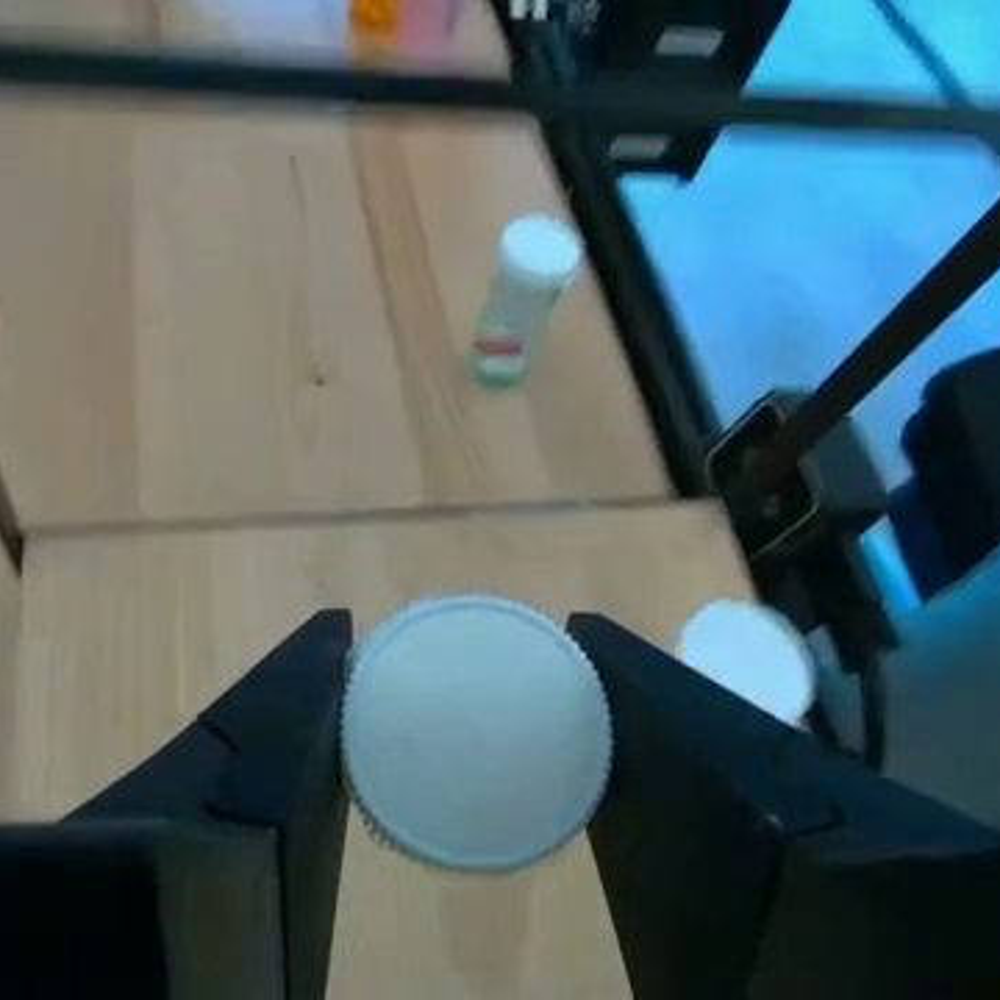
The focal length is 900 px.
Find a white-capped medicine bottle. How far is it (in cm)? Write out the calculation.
Location: (476, 729)
Endpoints: (477, 595), (477, 873)
Size in the image = 873 - 595 = 278 px
Real size ≈ 2.7 cm
Depth = focal length * real size / size in the image = 900 * 2.7 / 278 = 8.7 cm
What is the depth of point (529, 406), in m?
0.340
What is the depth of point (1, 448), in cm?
29.4
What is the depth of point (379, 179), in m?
0.394
